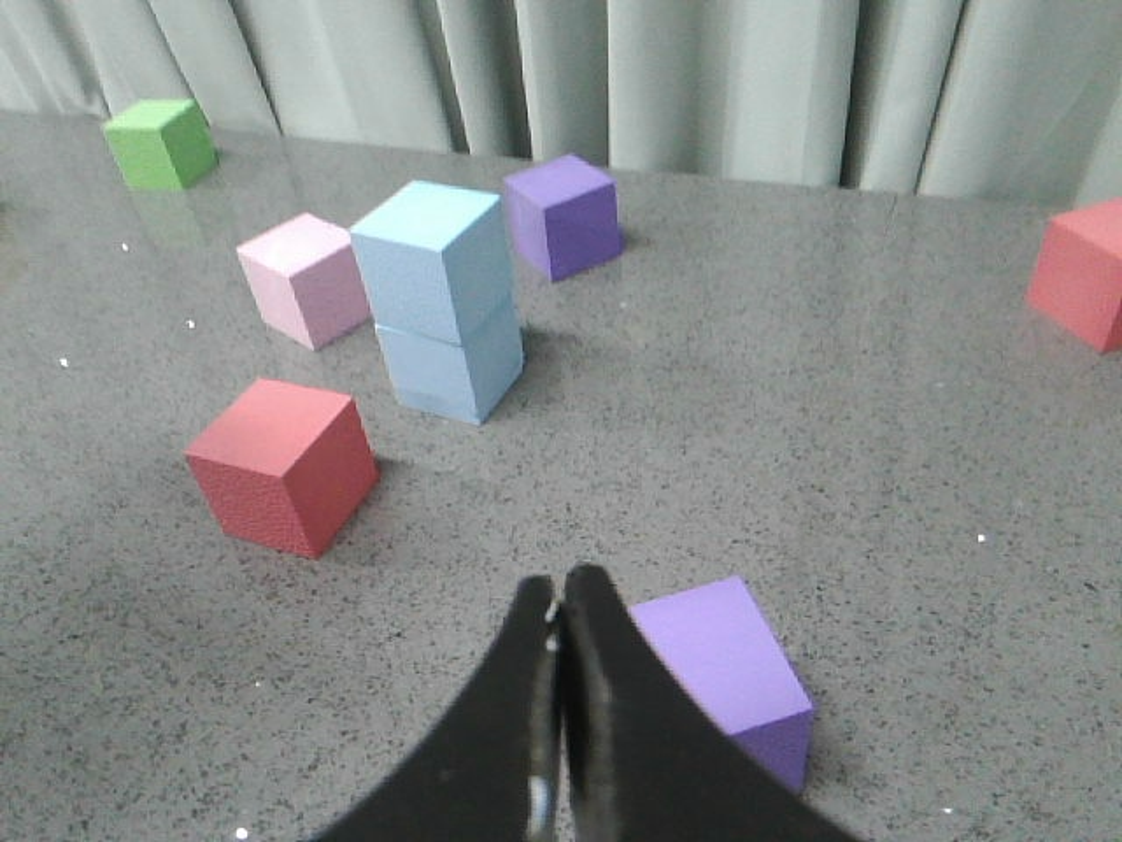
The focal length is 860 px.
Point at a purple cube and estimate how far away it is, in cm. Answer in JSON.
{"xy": [728, 667], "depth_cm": 30.7}
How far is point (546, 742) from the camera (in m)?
0.078
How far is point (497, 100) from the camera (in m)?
0.795
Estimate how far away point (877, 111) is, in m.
0.657
